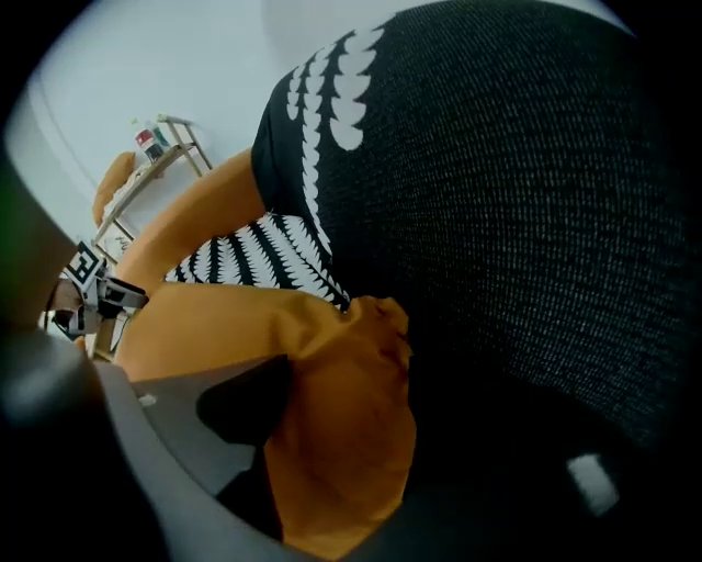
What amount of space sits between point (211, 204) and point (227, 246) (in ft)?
0.346

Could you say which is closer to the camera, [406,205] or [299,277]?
[406,205]

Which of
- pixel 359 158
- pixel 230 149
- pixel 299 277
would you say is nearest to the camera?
pixel 359 158

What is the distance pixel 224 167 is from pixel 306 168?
28.2 centimetres

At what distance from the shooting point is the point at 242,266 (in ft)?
1.016

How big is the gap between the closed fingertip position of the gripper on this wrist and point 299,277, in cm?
17.9

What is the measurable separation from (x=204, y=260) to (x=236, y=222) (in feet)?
0.397

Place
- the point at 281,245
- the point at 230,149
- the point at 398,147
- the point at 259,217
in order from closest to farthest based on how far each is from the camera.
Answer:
the point at 398,147 → the point at 281,245 → the point at 259,217 → the point at 230,149

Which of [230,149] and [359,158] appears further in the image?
[230,149]

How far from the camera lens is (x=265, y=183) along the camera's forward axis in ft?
1.044

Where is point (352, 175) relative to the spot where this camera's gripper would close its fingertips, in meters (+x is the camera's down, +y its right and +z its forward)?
(-0.129, 0.008, 0.005)

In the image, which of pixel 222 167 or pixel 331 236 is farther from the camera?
pixel 222 167

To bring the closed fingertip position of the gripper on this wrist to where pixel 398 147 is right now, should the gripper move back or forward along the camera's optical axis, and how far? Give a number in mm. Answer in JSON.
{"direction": "back", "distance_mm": 35}

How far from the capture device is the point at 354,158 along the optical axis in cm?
10.2

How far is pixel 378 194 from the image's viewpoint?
0.099m

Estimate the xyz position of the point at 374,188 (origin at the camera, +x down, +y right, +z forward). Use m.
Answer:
(-0.058, 0.015, 0.099)

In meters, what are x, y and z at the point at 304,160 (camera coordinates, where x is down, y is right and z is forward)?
(-0.137, -0.055, 0.167)

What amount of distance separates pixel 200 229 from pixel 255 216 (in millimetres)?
141

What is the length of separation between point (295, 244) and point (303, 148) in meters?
0.175

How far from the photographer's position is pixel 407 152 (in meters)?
0.068

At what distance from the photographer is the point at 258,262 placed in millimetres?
310

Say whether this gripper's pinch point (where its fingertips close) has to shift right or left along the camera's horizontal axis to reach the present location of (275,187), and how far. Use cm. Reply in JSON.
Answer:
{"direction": "left", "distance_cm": 15.8}

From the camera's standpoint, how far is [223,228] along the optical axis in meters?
0.345

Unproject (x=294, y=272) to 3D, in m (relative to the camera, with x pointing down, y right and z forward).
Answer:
(-0.009, -0.094, 0.266)

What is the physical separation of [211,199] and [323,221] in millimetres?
318

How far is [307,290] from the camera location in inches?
9.59

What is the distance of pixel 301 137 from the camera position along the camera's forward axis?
0.527ft
